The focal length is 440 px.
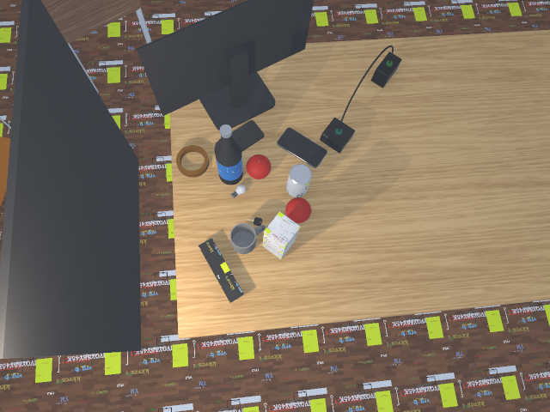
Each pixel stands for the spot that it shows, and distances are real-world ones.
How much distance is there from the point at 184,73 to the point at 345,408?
166.0 cm

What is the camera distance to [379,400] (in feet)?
6.784

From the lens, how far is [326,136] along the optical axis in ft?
4.600

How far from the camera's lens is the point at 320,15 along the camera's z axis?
2710 mm

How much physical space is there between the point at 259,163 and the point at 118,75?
5.166 feet

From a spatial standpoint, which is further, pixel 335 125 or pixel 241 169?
pixel 335 125

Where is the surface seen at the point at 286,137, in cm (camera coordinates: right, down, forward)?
(3.8, -22.2, 143.7)

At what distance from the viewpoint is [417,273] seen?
1333 mm

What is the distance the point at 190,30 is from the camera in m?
1.060

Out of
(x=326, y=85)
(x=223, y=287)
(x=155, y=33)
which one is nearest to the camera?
(x=223, y=287)

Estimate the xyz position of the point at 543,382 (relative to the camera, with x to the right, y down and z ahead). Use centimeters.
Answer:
(129.6, 85.2, 213.0)

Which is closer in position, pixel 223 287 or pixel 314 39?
pixel 223 287

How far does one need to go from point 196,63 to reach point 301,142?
0.425 meters

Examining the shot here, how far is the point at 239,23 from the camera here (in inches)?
44.67

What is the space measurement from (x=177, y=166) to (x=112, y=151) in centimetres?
64.3

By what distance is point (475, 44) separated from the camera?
159.6 centimetres

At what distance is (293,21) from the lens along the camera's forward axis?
4.102ft
